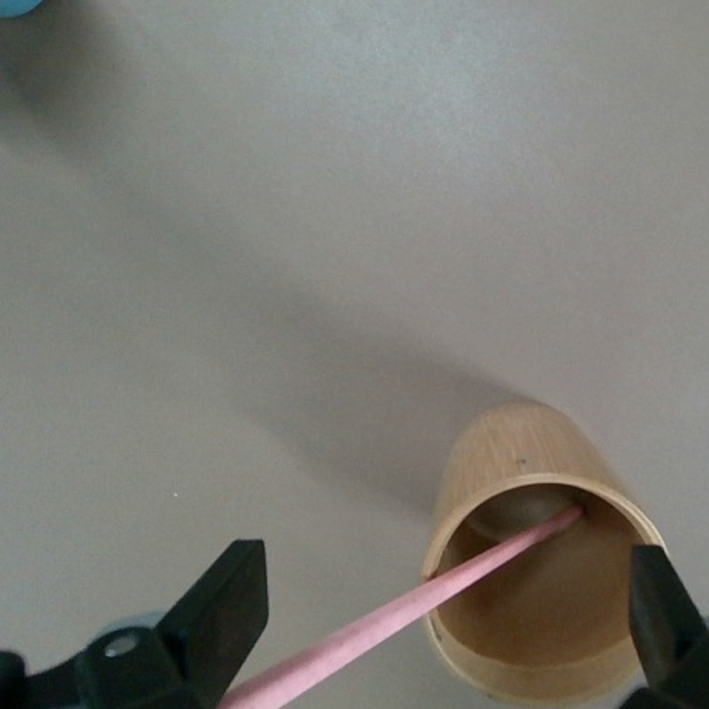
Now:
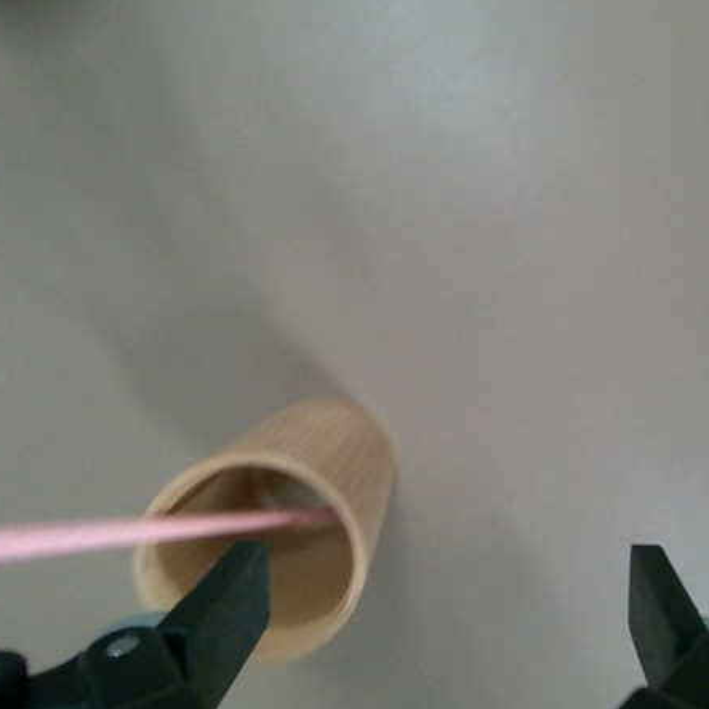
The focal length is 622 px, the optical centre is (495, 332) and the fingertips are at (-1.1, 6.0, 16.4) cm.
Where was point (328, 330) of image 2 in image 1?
[479, 335]
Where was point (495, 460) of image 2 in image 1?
[693, 410]
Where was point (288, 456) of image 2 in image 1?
[547, 469]
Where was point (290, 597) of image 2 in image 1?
[579, 618]
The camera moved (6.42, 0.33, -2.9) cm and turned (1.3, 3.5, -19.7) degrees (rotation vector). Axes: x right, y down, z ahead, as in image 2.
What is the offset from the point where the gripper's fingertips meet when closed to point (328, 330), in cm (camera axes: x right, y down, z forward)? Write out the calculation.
Match in image 1: (479, 335)
Lens distortion: small
With the camera's turn undone = (479, 335) rotated by (-1.3, -3.5, 19.7) degrees = (439, 337)
Disparity in x = 439 - 328 = 111 px
Pixels from centre = 439 - 495 = -56 px
Depth = (focal length × move right - pixels from centre × move ahead) / disparity = (622 × 6.42 - (-56) × (-2.9)) / 111 = (3993.24 - 162.4) / 111 = 3830.84 / 111 = 34.5 cm
Right of the camera = (x - centre x) × depth / focal length = (328 - 495) × 34.5 / 622 = -9.3 cm
Down from the camera = (y - centre y) × depth / focal length = (330 - 332) × 34.5 / 622 = -0.1 cm
From the fingertips = (right, down, depth) - fingertips = (-9.3, -0.1, 34.5) - (-1.1, 6.0, 16.4) = (-8.2, -6.1, 18.1) cm
Would closing now pinch that exact spot? no
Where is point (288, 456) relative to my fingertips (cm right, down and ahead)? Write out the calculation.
Match in image 1: (547, 469)
Lens distortion: small
With the camera's turn undone = (547, 469) rotated by (-1.3, -3.5, 19.7) degrees = (458, 487)
Disparity in x = 458 - 288 = 170 px
Pixels from centre = 458 - 495 = -37 px
Depth = (focal length × move right - pixels from centre × move ahead) / disparity = (622 × 6.42 - (-37) × (-2.9)) / 170 = (3993.24 - 107.3) / 170 = 3885.94 / 170 = 22.9 cm
Right of the camera = (x - centre x) × depth / focal length = (288 - 495) × 22.9 / 622 = -7.6 cm
Down from the camera = (y - centre y) × depth / focal length = (456 - 332) × 22.9 / 622 = 4.6 cm
From the fingertips = (right, down, depth) - fingertips = (-7.6, 4.6, 22.9) - (-1.1, 6.0, 16.4) = (-6.5, -1.4, 6.5) cm
Would closing now pinch that exact spot? no
